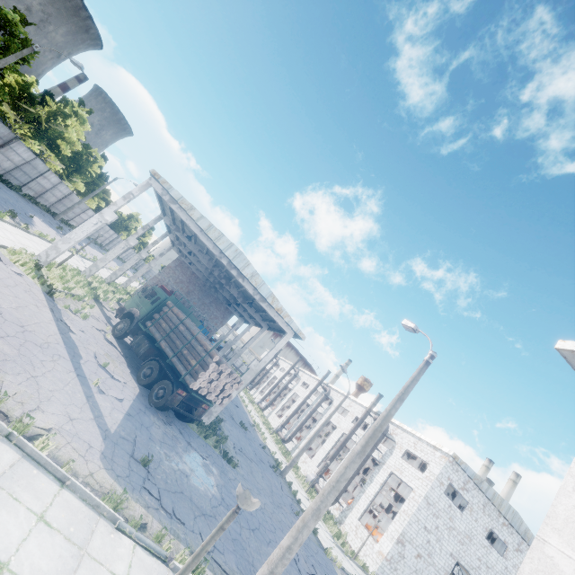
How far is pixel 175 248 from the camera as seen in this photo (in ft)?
120

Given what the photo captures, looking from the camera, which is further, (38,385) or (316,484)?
(316,484)

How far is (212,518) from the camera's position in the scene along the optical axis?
9.66 m

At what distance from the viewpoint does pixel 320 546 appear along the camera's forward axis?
56.2ft

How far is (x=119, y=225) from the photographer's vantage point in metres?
60.8

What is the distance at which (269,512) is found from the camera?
1462cm

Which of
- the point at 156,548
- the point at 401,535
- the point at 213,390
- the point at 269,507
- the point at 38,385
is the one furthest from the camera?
the point at 401,535

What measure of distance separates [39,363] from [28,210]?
82.2 feet

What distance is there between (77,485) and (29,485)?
943 mm

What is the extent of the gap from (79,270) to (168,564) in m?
20.8

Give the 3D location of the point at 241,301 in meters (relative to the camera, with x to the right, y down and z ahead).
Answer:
(-4.15, 1.25, 25.78)

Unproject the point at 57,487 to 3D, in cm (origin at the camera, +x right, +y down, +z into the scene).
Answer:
(-462, 402, 579)

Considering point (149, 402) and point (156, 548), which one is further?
point (149, 402)

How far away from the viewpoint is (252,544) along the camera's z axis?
412 inches

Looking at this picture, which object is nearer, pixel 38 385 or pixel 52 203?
pixel 38 385

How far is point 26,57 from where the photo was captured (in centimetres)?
2288

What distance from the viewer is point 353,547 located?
79.3 ft

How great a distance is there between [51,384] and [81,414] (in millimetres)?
1203

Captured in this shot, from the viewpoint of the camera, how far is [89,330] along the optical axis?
14359 mm

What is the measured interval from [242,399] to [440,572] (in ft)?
96.2

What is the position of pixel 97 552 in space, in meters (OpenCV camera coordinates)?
(-3.54, 4.95, 5.36)

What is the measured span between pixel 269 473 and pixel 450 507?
16.0 metres

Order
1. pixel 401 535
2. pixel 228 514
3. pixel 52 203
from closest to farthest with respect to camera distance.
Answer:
1. pixel 228 514
2. pixel 401 535
3. pixel 52 203
